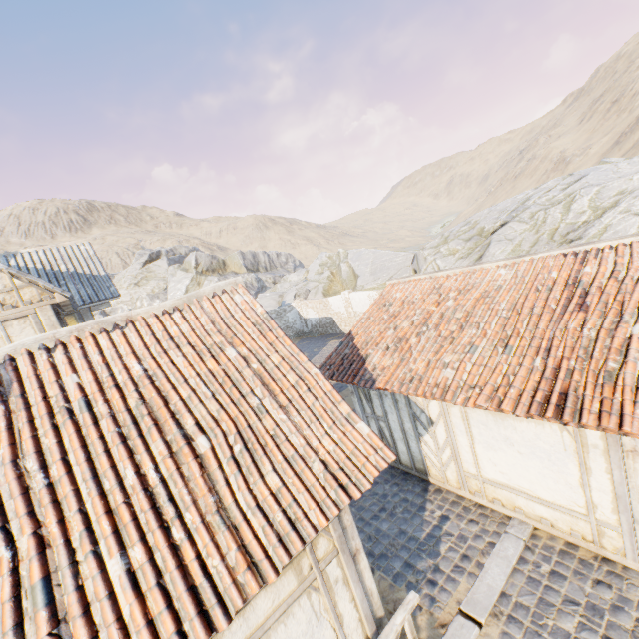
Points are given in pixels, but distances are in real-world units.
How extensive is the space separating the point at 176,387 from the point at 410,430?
556 cm

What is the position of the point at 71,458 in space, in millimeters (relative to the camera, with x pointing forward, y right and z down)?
(3727, -2894, 1625)

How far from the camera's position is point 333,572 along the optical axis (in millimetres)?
3975

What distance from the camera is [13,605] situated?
9.21ft

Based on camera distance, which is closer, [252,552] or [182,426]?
[252,552]

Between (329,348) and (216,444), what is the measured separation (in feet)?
57.9

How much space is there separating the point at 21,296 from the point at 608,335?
12934 mm

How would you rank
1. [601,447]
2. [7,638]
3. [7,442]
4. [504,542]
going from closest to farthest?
[7,638] → [7,442] → [601,447] → [504,542]

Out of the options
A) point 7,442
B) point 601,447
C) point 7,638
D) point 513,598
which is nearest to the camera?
point 7,638

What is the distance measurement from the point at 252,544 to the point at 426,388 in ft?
12.3

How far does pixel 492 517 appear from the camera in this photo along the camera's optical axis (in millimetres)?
6426

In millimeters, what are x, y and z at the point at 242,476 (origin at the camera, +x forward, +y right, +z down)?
(3908, -947, 1924)

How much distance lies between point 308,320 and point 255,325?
71.9 ft

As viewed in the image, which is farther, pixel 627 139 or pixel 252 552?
pixel 627 139

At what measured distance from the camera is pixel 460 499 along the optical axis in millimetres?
7062

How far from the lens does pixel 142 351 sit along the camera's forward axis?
4863 mm

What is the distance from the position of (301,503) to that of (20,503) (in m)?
2.94

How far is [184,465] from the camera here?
3.90m

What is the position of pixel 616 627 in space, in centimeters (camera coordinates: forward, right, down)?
(435, 405, 420)

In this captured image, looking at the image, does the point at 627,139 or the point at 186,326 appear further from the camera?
the point at 627,139

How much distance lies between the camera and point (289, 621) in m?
3.58

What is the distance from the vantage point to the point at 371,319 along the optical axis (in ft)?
29.8

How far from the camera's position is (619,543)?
195 inches
